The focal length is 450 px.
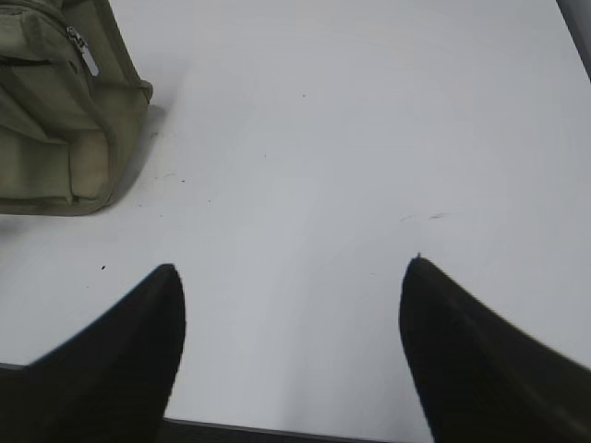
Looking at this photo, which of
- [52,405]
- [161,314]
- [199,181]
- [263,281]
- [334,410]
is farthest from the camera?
[199,181]

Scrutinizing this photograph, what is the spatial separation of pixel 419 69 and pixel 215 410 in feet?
1.31

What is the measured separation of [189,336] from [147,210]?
12.7 cm

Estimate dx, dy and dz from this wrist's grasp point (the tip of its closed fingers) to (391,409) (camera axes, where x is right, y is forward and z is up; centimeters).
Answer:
(6.5, 18.8, -11.3)

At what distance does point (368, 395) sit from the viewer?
0.32 m

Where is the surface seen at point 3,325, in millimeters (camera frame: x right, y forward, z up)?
(-226, 350, -93)

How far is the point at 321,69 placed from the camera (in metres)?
0.51

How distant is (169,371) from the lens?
0.354 feet

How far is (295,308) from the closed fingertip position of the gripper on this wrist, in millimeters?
238

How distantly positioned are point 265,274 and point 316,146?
5.73 inches

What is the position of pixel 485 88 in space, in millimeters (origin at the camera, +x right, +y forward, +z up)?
(200, 487, 125)

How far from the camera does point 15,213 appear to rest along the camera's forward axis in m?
0.41

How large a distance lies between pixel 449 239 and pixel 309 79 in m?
0.24

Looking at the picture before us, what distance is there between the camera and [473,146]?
441 millimetres

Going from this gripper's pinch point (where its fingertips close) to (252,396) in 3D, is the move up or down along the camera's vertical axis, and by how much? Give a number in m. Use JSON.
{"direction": "down", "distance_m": 0.108}

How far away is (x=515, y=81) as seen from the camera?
492 mm

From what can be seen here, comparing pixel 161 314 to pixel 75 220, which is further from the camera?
pixel 75 220

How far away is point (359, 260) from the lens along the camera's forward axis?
0.37m

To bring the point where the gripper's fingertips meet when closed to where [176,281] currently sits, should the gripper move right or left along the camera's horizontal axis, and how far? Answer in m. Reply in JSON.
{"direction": "left", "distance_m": 0.029}

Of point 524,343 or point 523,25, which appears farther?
point 523,25

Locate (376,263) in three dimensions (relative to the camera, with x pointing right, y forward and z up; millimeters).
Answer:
(65, 372, -48)

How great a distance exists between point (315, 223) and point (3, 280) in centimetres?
26.0

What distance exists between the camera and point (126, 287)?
36.6 centimetres

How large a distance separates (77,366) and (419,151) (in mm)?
403

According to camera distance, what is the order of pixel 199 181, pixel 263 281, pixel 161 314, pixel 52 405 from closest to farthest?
pixel 52 405, pixel 161 314, pixel 263 281, pixel 199 181

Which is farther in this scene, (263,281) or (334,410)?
(263,281)

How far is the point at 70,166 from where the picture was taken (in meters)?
0.40
